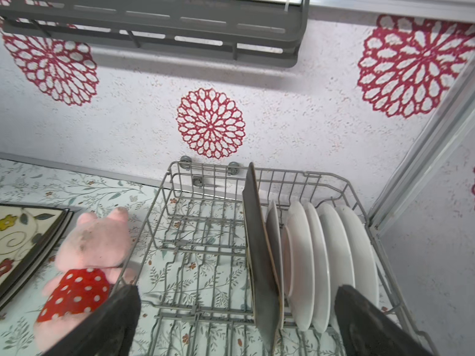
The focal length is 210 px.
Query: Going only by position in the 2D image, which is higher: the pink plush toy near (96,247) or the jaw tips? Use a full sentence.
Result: In the 2D image, the pink plush toy near (96,247) appears higher than the jaw tips.
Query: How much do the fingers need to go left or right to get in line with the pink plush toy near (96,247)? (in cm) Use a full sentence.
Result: To line the gripper up with the pink plush toy near (96,247), it needs to move 23.8 centimeters left.
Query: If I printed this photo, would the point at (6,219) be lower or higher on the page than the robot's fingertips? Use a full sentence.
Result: The point at (6,219) is higher in the photo.
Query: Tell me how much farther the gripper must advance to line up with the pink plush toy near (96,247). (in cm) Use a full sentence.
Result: Depth-wise, along the approach, the pink plush toy near (96,247) lies in front of the fingers by 20.3 centimeters.
